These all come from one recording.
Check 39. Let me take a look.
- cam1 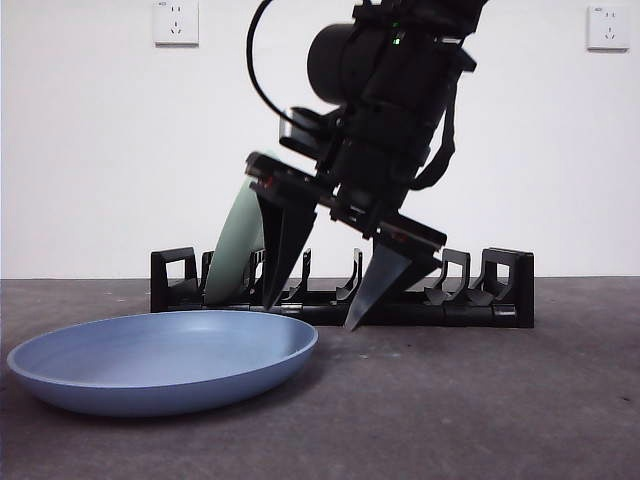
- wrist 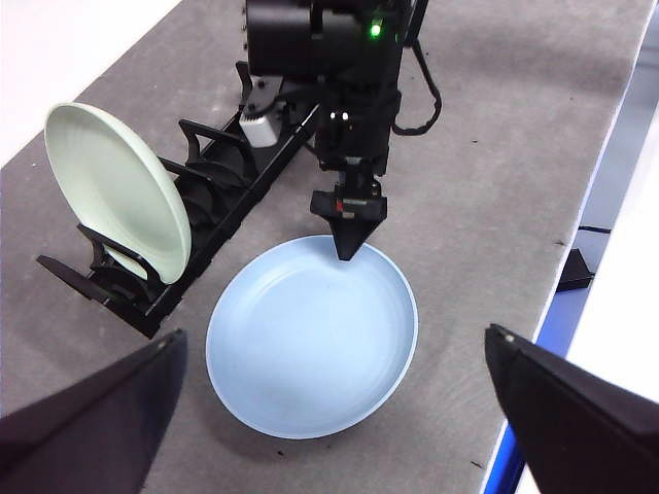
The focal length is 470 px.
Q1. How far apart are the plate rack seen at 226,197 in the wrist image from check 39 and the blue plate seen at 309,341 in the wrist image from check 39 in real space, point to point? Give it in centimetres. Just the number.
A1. 21.3

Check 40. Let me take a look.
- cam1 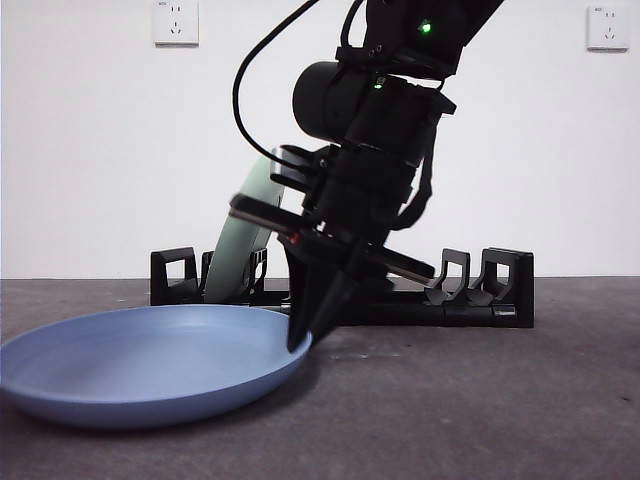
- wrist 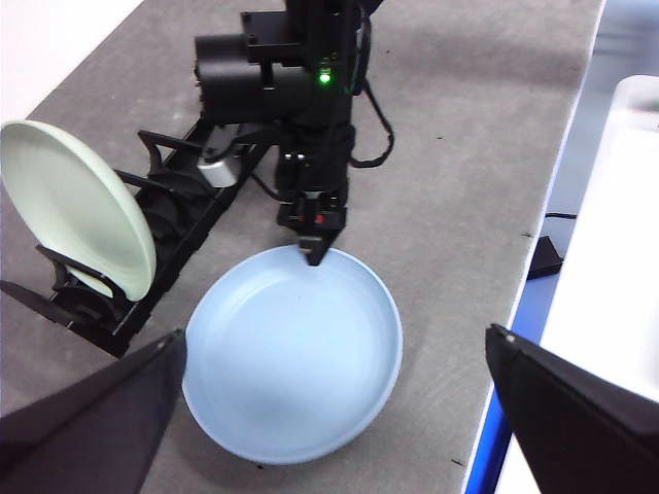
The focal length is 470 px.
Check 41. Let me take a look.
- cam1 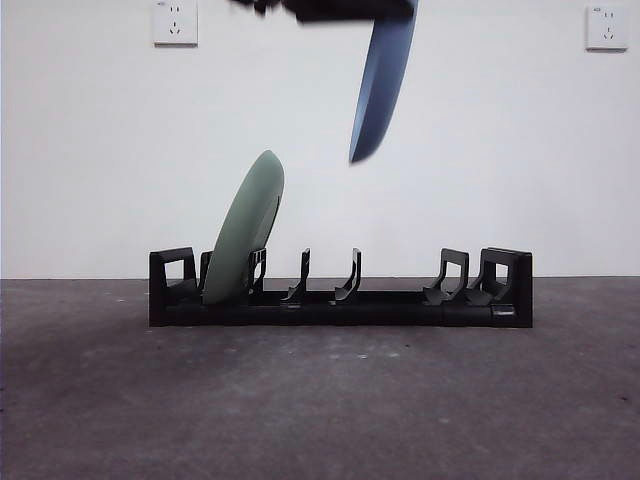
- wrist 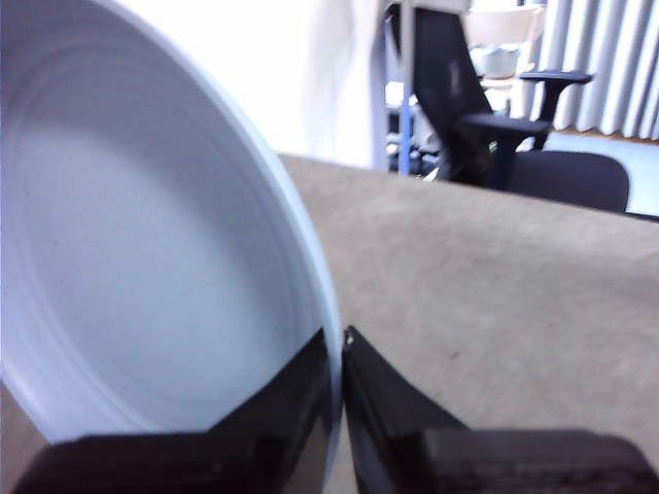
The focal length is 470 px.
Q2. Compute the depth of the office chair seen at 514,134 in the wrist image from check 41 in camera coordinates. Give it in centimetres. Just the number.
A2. 117.3

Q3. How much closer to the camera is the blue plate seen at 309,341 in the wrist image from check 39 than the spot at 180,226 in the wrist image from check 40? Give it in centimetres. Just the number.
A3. 7.4

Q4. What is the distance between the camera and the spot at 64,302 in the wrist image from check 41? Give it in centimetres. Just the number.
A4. 18.1

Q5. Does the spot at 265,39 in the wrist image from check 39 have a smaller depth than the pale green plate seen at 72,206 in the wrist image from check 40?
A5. Yep

